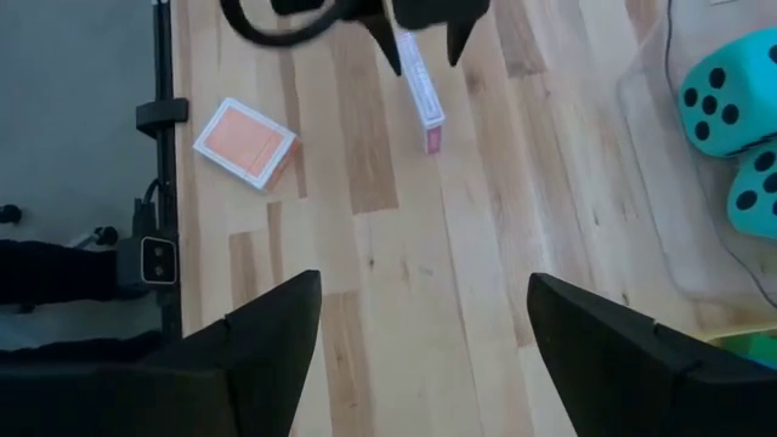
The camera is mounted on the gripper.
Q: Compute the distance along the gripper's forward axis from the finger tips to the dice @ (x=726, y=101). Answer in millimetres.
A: Approximately 235 mm.
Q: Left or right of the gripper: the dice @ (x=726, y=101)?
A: Right.
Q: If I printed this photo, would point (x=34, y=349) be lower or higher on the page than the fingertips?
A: Lower.
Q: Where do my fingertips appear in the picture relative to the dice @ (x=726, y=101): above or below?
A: Below.
